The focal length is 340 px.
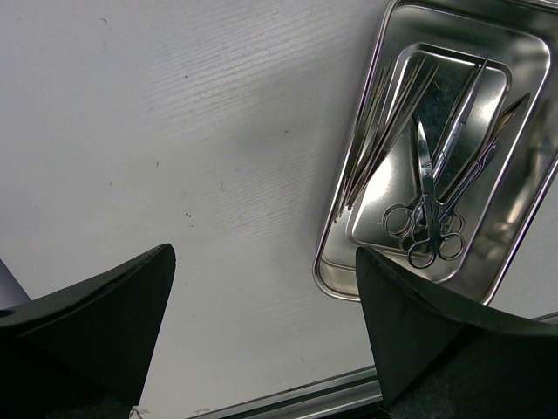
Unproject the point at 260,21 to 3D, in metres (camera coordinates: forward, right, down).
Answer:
(0.250, -0.012, -0.141)

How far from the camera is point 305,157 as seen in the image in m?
0.29

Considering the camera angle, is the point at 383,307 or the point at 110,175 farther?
the point at 110,175

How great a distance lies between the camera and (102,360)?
3.52 inches

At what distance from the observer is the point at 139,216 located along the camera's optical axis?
0.988 ft

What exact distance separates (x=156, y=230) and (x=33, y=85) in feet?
0.48

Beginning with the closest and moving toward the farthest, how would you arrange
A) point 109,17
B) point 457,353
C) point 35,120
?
point 457,353, point 109,17, point 35,120

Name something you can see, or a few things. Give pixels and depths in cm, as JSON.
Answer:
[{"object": "tray", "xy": [336, 262], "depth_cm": 32.1}]

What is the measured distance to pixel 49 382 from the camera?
2.73 inches

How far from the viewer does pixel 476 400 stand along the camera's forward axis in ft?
0.21

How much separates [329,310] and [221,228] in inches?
5.36

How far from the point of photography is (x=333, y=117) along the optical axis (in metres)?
0.28

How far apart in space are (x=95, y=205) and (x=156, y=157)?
7.1cm

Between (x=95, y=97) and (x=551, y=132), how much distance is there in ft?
1.16

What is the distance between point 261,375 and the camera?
370 mm

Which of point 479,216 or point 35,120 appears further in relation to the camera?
point 479,216

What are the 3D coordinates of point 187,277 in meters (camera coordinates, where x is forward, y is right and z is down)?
(0.324, -0.085, 0.060)

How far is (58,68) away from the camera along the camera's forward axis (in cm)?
25.7
